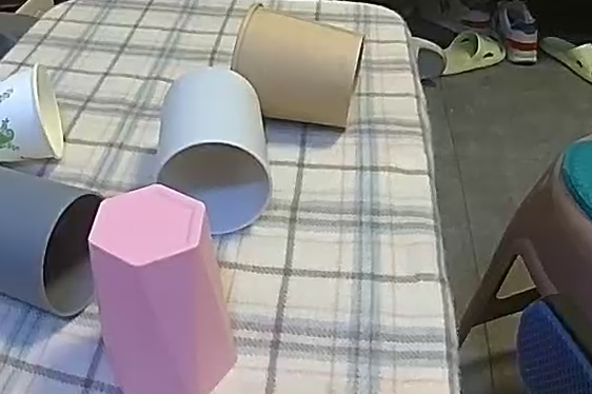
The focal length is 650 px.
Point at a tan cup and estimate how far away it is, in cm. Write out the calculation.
Location: (302, 64)
Edges: (233, 55), (356, 82)
Apparent size = √((356 − 233)² + (82 − 55)²) = 126 px
Actual size ≈ 9.0 cm
Depth = focal length × actual size / apparent size = 650 × 9.0 / 126 = 46.4 cm
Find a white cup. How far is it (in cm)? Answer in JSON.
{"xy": [213, 149], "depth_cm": 38.4}
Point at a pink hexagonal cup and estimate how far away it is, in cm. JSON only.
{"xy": [160, 294], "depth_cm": 25.8}
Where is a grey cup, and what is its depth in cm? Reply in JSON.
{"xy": [7, 233], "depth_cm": 31.5}
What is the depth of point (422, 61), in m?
1.463
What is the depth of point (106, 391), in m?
0.300
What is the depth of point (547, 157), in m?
1.272
